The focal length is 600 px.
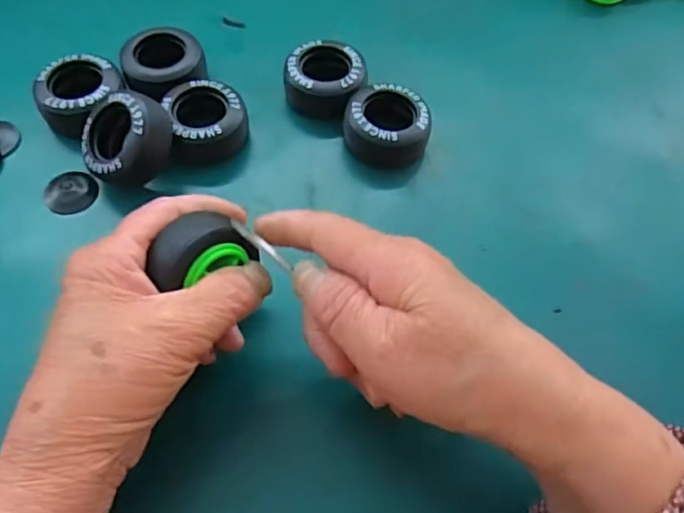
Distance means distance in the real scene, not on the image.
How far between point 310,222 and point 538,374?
0.332ft

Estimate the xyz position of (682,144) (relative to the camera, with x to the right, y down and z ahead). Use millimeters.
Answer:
(207, -68, 364)

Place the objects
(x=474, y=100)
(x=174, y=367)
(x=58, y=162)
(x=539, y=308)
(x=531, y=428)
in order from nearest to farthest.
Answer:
(x=531, y=428) → (x=174, y=367) → (x=539, y=308) → (x=58, y=162) → (x=474, y=100)

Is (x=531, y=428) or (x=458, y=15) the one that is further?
(x=458, y=15)

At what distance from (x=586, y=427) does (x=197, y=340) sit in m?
0.134

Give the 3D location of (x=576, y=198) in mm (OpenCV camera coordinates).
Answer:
(135, -33, 345)

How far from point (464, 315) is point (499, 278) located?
124 millimetres

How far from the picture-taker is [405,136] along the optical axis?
0.333 meters

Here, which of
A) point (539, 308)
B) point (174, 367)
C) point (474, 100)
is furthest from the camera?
point (474, 100)

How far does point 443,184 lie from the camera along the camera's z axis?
34.7 centimetres

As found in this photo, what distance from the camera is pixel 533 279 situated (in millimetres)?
315

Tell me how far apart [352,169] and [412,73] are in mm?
106

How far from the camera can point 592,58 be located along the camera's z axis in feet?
1.350

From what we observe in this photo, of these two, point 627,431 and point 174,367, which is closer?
point 627,431

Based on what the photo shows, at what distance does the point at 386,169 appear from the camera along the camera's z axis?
34.8cm

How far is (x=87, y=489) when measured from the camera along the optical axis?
19.9 centimetres

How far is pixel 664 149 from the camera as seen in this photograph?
362 mm

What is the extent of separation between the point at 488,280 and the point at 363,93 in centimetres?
13.1

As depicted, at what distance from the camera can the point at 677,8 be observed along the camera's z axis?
17.28 inches

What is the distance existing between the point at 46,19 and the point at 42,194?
17.0 cm

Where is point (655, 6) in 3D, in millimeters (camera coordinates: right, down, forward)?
(230, -183, 438)

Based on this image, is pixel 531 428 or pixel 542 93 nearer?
pixel 531 428

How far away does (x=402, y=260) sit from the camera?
20.9 cm
